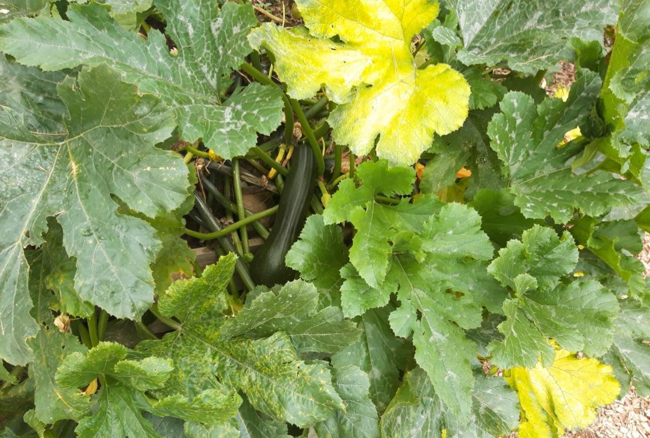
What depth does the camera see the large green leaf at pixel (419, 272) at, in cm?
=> 85.8 cm.
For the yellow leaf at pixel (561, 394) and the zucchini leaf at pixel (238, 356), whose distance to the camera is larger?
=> The yellow leaf.
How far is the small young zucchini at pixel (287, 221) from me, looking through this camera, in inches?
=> 38.7 in.
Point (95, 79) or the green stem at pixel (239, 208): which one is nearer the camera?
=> Point (95, 79).
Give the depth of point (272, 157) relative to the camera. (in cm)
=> 106.0 cm.
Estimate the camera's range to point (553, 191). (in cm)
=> 86.5 cm.
